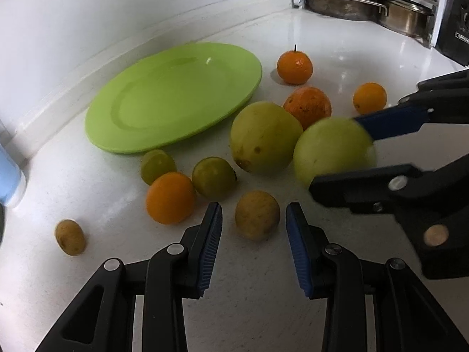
> As the image shows it, is the small round brown fruit at (257, 213) left or right of the small orange at (170, 199)? Format: JSON
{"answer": "right"}
> Would the small round brown fruit at (257, 213) turn out narrow enough for fingers spreading to 1.2cm? Format: JSON
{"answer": false}
